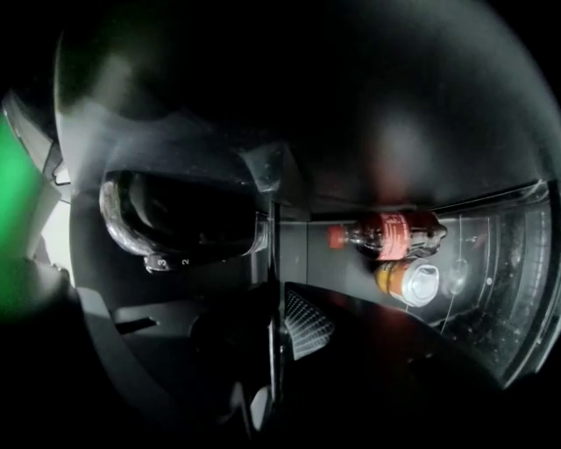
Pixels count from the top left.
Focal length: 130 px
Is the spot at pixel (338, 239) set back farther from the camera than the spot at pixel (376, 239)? yes
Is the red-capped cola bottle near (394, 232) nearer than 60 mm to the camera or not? no
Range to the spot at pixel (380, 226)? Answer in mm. 129 mm
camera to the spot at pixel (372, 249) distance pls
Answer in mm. 137 mm
